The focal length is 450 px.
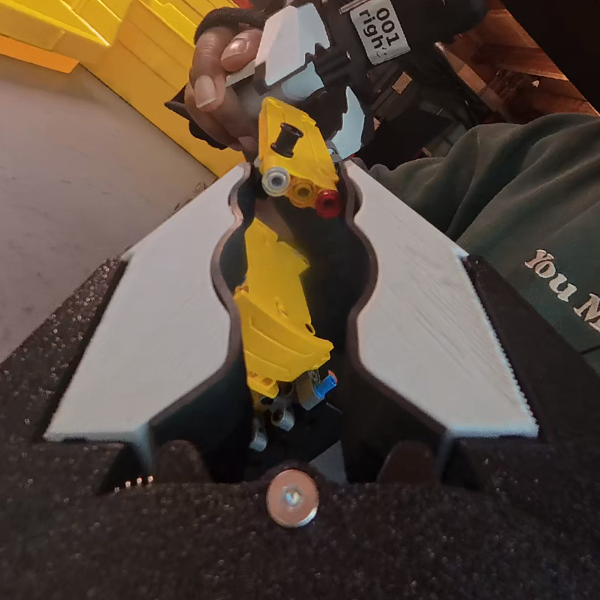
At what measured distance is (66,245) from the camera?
0.850 feet

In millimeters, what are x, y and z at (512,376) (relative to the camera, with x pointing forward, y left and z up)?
(74, -33, -11)

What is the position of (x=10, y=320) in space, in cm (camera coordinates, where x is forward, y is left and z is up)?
(20.3, 12.7, -0.6)

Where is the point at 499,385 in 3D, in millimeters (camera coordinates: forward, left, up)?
(73, -31, -12)

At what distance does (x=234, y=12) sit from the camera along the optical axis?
8.25 inches

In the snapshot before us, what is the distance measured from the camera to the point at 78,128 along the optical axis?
1.194ft

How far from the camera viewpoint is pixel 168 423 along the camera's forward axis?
0.069 metres

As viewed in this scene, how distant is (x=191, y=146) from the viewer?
19.61 inches

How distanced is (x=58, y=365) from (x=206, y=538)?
38 millimetres

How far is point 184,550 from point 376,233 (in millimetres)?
69

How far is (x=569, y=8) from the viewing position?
345.6cm

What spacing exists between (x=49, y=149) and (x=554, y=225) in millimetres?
371

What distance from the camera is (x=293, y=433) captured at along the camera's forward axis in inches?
8.05

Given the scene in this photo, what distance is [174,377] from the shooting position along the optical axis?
74 mm

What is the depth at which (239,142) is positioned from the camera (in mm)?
282

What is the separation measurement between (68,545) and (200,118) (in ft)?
0.842
